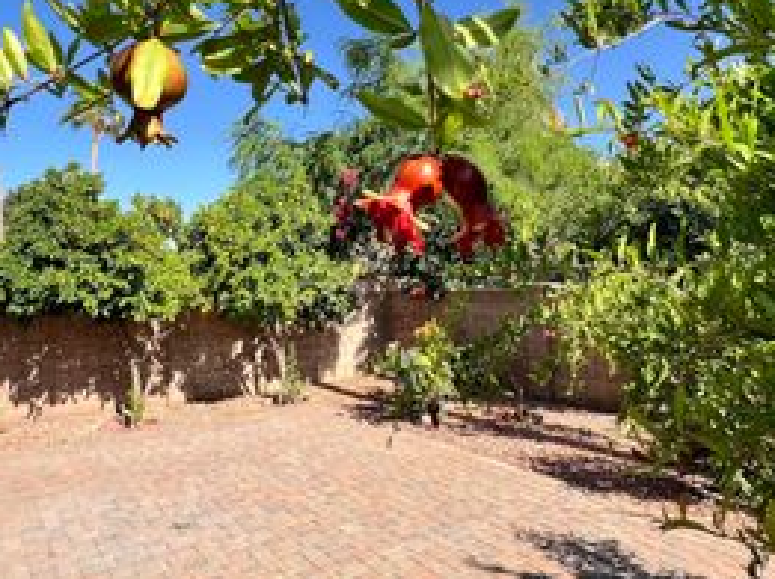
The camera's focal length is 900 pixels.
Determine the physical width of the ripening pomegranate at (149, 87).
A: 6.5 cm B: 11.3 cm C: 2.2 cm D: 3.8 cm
D
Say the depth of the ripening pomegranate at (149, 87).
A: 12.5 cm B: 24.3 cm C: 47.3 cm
C
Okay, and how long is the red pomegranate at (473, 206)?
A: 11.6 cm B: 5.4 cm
B
